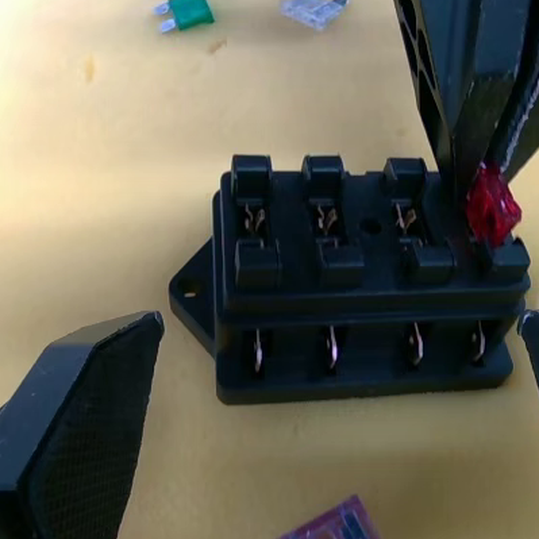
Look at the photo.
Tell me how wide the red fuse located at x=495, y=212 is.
10mm
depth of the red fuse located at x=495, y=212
107mm
